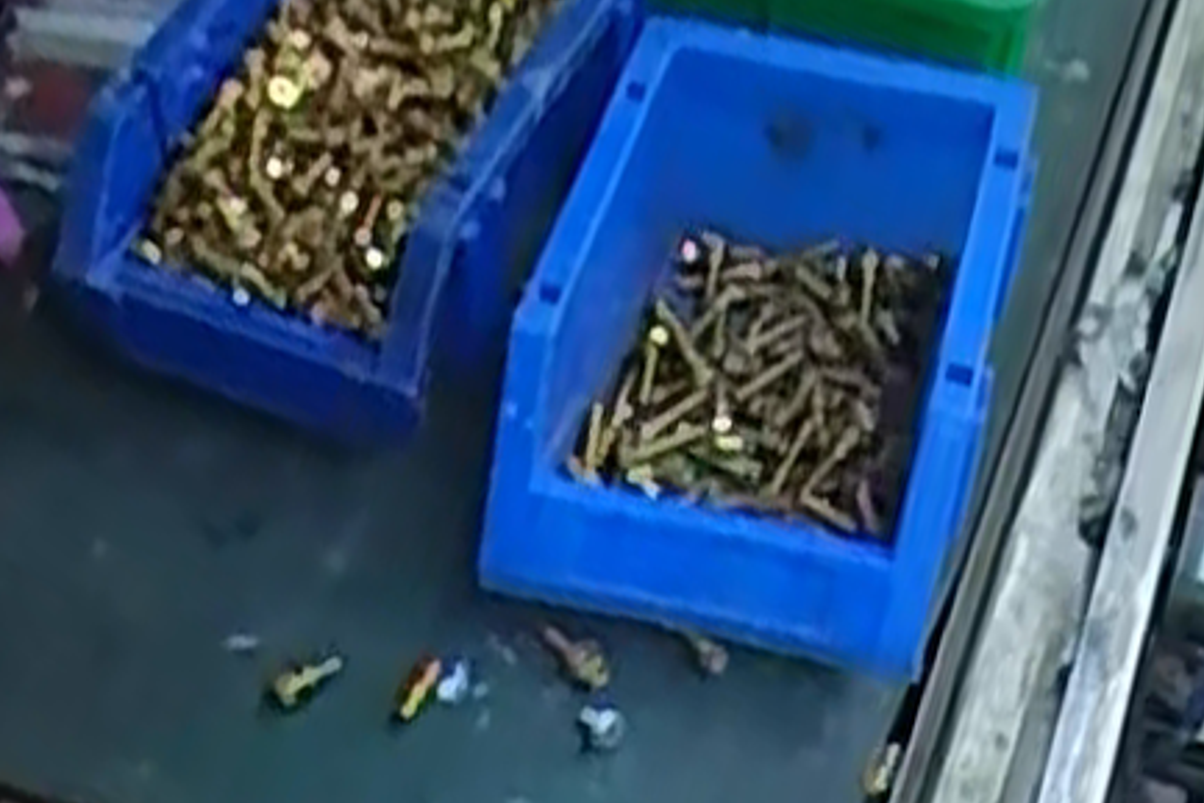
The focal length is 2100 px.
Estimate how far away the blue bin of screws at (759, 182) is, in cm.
52.5
